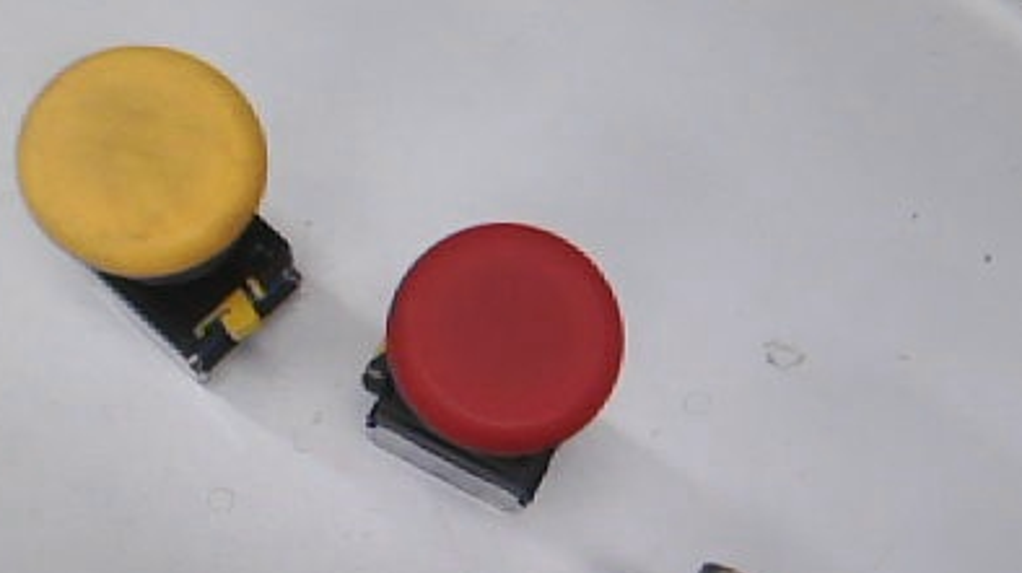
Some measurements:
Seen by the camera, which item is not farther left, the smooth yellow plastic button at pixel (141, 149) or the red button at pixel (504, 325)?

the red button

If the red button at pixel (504, 325) is pushed straight away from the smooth yellow plastic button at pixel (141, 149), which way does the red button at pixel (504, 325) slide in the image, left or right?

right

